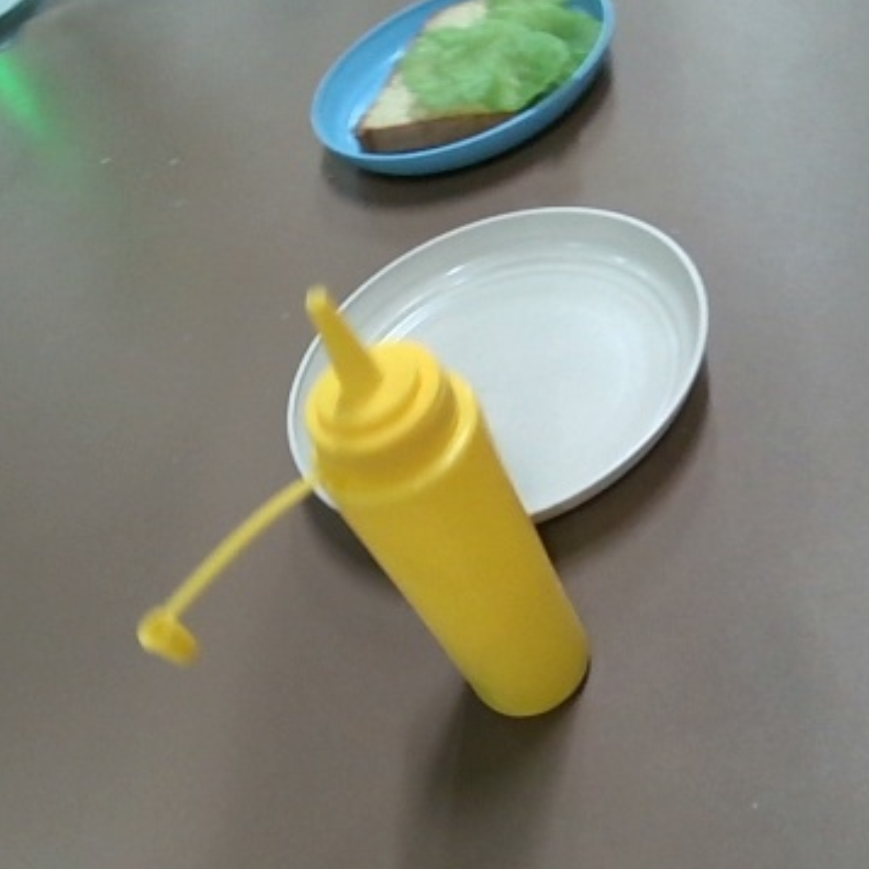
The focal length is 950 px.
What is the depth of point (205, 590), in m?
0.431
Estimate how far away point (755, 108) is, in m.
0.513
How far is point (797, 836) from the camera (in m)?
0.295
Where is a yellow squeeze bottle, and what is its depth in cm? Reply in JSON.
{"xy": [412, 473], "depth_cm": 23.2}
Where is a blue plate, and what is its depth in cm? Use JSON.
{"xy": [363, 69], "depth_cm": 64.0}
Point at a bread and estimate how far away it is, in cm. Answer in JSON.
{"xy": [395, 125], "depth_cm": 57.2}
